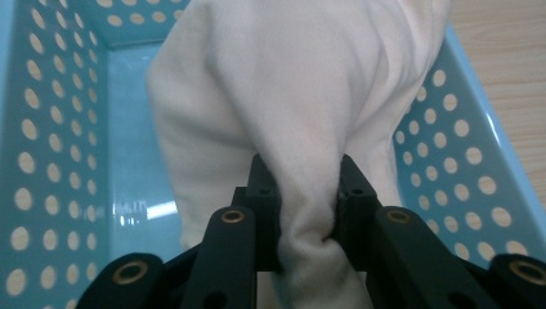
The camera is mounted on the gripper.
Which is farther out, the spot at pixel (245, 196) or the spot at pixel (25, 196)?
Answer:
Out of the spot at pixel (245, 196) and the spot at pixel (25, 196), the one further from the camera is the spot at pixel (25, 196).
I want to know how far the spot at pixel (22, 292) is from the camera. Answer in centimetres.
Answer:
The spot at pixel (22, 292) has a depth from the camera of 10.2 cm.
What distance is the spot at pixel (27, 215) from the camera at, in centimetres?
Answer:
The spot at pixel (27, 215) sits 10.9 cm from the camera.
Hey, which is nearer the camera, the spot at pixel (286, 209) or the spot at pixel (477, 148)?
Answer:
The nearer to the camera, of the spot at pixel (286, 209) and the spot at pixel (477, 148), is the spot at pixel (286, 209).
